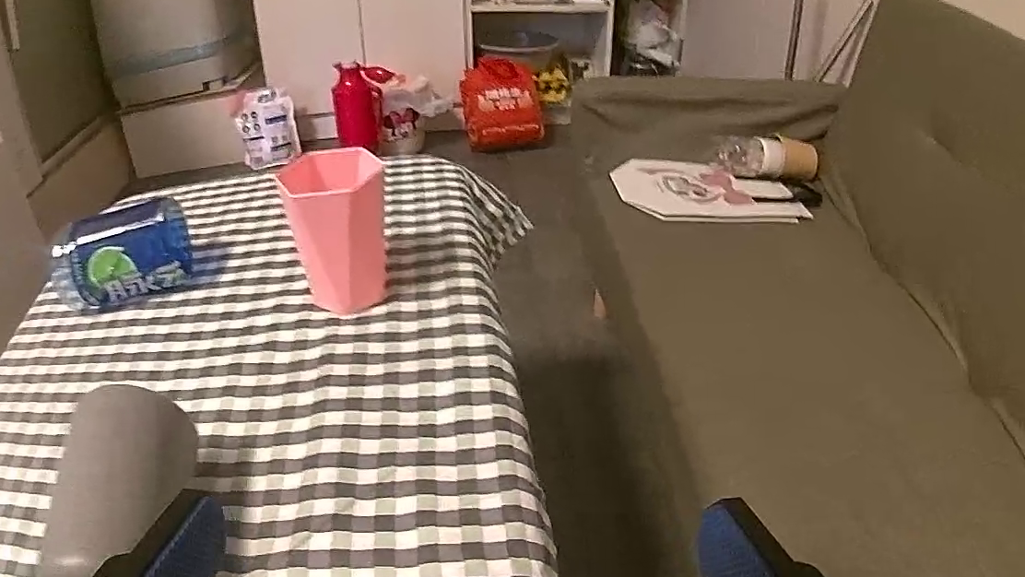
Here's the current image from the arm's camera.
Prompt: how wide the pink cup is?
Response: 5.5 cm

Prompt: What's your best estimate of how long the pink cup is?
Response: 10.8 cm

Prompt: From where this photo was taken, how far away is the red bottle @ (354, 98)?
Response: 143.0 cm

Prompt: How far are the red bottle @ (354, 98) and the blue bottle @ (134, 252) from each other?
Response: 121.4 cm

